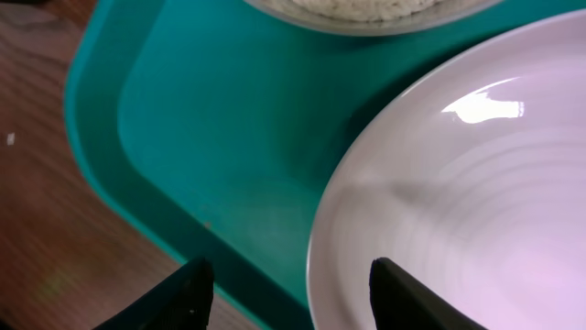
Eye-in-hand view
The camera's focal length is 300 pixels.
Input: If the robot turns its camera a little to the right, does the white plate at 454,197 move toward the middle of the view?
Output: Yes.
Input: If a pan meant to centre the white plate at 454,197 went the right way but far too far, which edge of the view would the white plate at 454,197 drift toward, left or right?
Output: Left.
